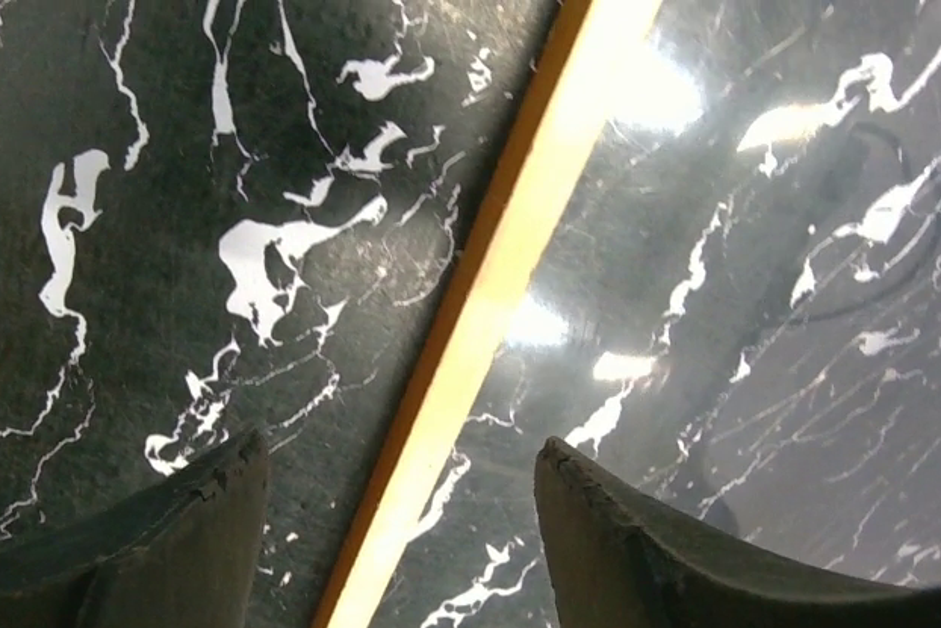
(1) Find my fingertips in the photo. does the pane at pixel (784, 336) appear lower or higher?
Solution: In the photo, the pane at pixel (784, 336) appears higher than the fingertips.
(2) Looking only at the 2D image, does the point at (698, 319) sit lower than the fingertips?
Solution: No.
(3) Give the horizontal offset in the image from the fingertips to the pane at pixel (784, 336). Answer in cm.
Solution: 12.7cm to the right, more or less.
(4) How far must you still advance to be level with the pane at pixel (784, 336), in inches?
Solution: About 2.6in, forward only.
